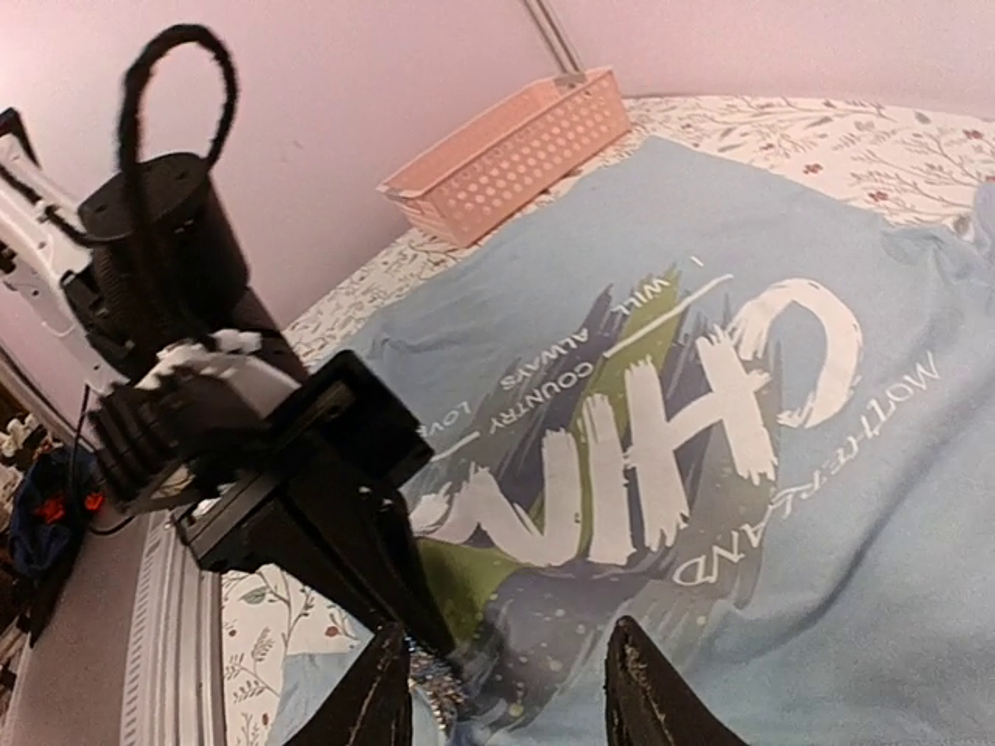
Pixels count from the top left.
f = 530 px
(1) Compute the lateral displacement of the light blue T-shirt at (700, 392) from the center of the fingertips. Give it in centimeters. Positive means left.
Solution: -10.1
(2) How far is the light blue T-shirt at (700, 392) beyond where the jaws currently end, along the gripper axis, in centimeters?
Solution: 16.6
